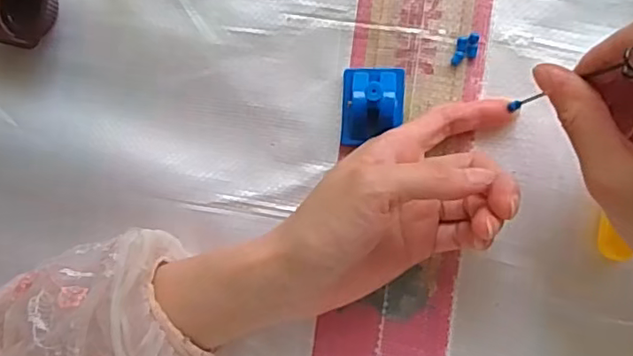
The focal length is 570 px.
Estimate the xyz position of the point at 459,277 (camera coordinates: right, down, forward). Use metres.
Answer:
(0.079, 0.057, 0.334)

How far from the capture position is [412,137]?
1.019 feet

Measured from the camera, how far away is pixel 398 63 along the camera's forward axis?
0.342 metres

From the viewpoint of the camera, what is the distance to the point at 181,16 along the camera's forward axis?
0.345 m

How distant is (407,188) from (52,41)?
24.2 cm

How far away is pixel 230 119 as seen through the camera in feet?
1.123

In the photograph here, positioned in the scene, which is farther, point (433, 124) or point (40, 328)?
point (433, 124)

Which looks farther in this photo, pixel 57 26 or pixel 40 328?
pixel 57 26

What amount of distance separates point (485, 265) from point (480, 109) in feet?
0.285

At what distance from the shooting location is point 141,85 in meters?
0.343

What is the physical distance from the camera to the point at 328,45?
34.3cm

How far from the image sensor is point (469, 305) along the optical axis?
33.4 centimetres

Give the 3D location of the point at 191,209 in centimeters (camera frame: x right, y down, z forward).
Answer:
(-7.6, 1.9, 33.9)

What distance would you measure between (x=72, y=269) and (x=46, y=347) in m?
0.045

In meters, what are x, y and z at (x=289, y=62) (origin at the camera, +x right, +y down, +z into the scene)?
(-0.017, -0.068, 0.342)

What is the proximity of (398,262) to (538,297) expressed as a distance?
83 millimetres

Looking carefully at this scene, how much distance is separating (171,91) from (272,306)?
0.478 feet

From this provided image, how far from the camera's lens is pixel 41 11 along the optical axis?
32.3 cm

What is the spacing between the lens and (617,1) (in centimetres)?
33.5

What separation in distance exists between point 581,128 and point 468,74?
0.284 ft

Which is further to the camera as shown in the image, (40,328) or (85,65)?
(85,65)
